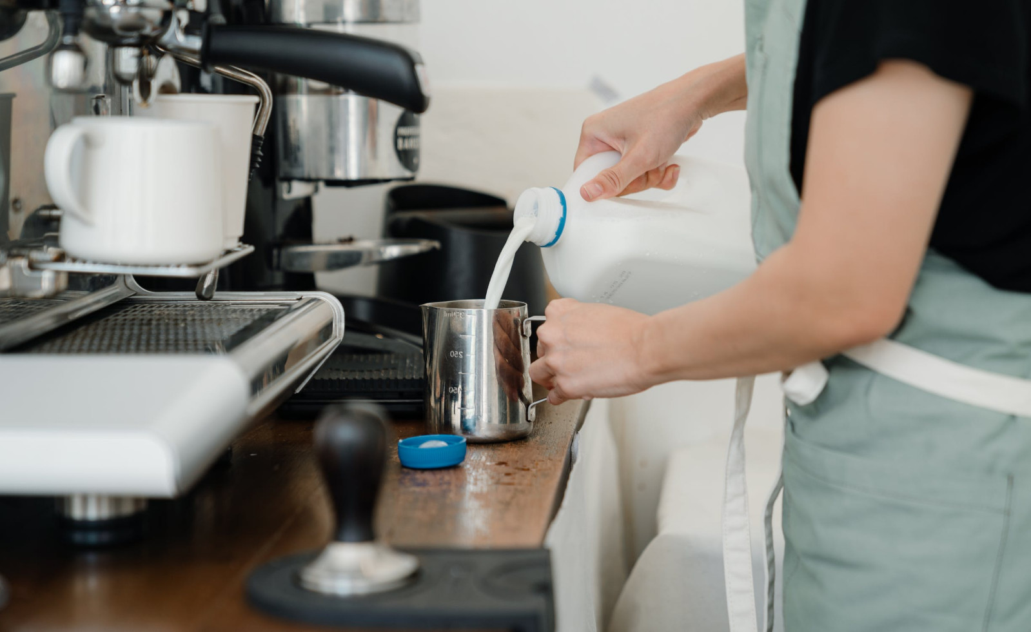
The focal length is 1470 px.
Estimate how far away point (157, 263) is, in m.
0.863
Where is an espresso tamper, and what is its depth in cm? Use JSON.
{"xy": [354, 507], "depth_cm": 77.2}
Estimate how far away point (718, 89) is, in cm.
111.9
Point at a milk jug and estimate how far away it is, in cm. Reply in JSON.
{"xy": [643, 236], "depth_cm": 107.3}
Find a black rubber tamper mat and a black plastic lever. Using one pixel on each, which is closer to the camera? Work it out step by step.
Black rubber tamper mat: at (425, 596), depth ≈ 76.1 cm
Black plastic lever: at (322, 60), depth ≈ 98.5 cm
Comparison: 76.1 < 98.5
Answer: black rubber tamper mat
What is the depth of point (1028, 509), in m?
0.873
